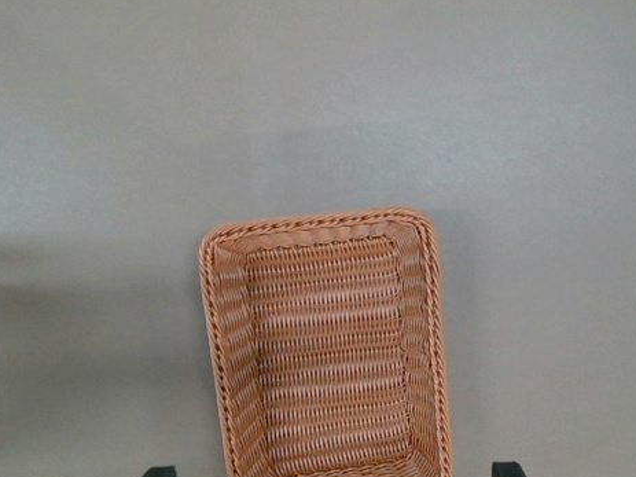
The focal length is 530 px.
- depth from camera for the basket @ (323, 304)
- ~598 mm
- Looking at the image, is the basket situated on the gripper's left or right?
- Left
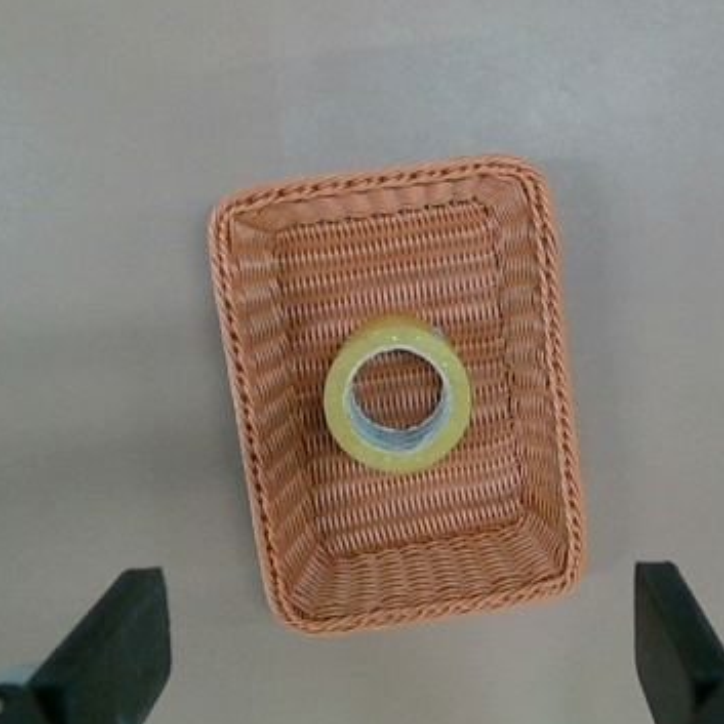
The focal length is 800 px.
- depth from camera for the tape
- ~603 mm
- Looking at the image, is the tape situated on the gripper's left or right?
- Left
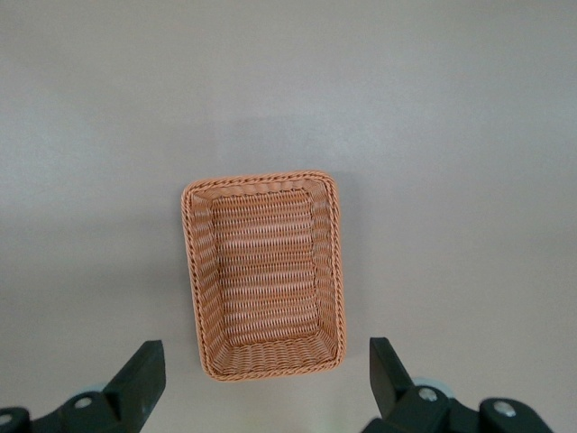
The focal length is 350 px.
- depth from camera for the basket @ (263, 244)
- ~601 mm
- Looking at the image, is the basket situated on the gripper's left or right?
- Left
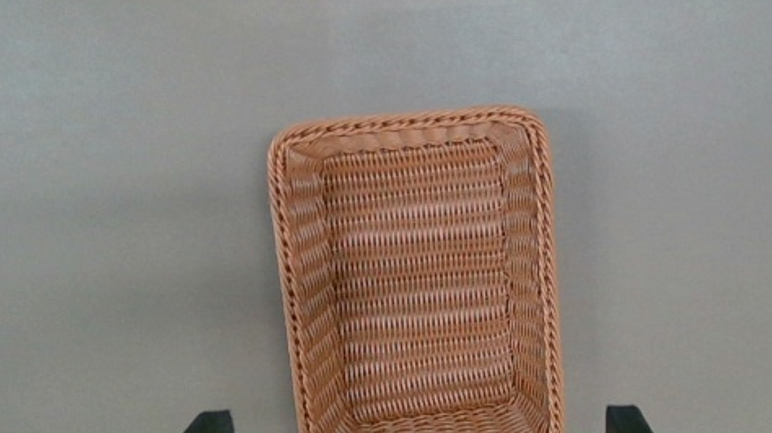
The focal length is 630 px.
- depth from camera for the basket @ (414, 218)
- ~599 mm
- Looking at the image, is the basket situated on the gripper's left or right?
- Left
